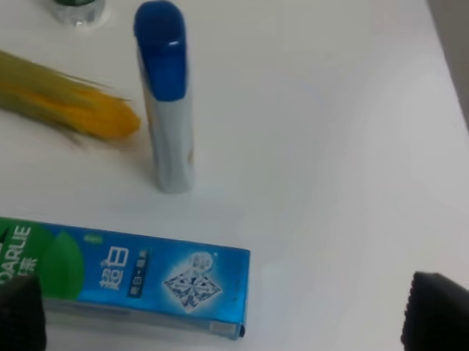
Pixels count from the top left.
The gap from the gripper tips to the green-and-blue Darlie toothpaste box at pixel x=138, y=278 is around 23.6 cm.
